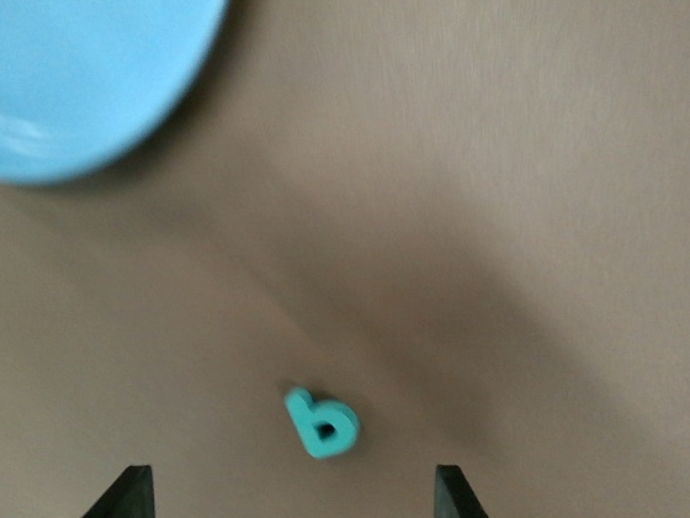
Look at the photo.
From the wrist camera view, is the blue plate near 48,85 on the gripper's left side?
Yes.

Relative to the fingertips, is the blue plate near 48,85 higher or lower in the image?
Higher.

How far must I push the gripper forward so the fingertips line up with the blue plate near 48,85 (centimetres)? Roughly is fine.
5

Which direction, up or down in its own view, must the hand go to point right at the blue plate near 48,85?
up

